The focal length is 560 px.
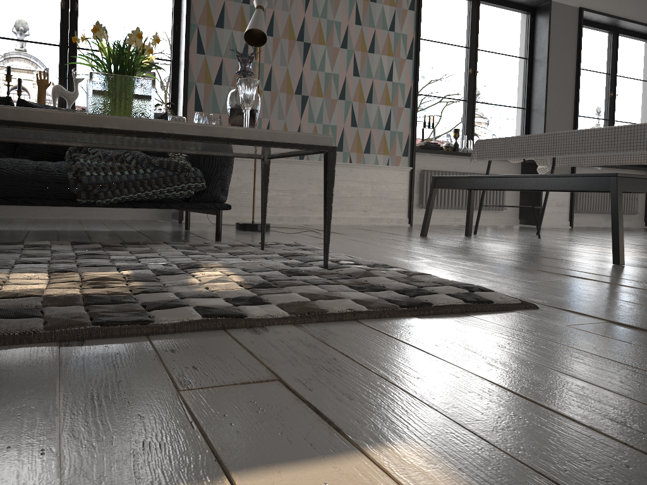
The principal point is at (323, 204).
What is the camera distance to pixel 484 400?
2.71 feet

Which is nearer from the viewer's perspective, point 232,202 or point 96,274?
point 96,274

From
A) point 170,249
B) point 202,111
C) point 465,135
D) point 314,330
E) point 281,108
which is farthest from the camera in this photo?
point 465,135

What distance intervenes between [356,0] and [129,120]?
4.12 m

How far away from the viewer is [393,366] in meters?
0.97

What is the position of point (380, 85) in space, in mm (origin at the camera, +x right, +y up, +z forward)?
(557, 1170, 5506)

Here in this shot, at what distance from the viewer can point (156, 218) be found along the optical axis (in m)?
4.89

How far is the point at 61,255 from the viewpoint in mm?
2136

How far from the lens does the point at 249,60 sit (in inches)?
96.0

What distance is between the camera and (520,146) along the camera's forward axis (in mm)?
4155

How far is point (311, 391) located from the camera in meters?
0.83

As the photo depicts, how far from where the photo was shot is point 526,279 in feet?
6.98

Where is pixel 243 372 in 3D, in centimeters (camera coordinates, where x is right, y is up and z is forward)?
(-13, -27, 91)

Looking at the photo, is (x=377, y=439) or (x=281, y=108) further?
(x=281, y=108)

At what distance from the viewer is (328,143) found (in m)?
2.02

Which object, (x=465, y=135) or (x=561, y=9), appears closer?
(x=465, y=135)

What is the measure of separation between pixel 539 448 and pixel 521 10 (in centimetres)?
670

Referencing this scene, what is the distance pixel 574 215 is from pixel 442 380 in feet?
22.7

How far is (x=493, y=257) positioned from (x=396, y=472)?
245 centimetres

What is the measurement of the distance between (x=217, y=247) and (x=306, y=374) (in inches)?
72.4

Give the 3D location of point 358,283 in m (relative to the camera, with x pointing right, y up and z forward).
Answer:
(0.11, -0.24, 1.71)

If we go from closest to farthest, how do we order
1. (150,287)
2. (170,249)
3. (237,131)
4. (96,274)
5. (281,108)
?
(150,287) → (96,274) → (237,131) → (170,249) → (281,108)

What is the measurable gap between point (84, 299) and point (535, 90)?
20.5 feet
